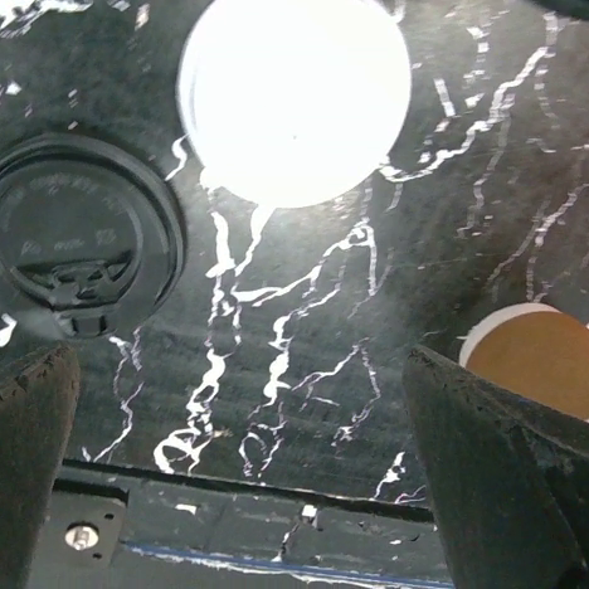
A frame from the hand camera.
From the camera's view, the hand is located, with respect to the black lid, on the right.
Toward the black lid, the brown cup must move in the image in this vertical direction: up.
The side of the image the black lid must move toward to reach the brown cup is the right.
